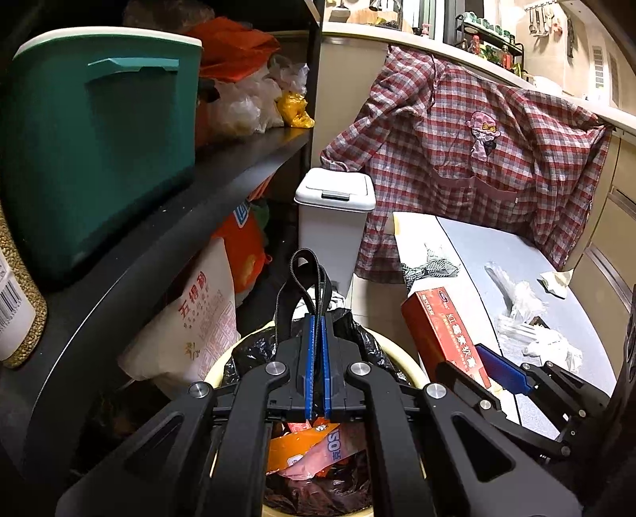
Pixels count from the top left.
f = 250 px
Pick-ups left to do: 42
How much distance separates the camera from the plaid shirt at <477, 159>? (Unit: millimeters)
578 millimetres
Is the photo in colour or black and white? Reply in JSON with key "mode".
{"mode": "colour"}
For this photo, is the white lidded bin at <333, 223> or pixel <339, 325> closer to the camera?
pixel <339, 325>
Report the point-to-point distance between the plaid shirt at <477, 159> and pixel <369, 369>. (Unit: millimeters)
761 millimetres
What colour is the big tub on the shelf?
Dark green
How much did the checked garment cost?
Can't tell from the photo
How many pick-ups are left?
There are 42 pick-ups left to do.
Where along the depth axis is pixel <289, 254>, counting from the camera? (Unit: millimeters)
755 millimetres
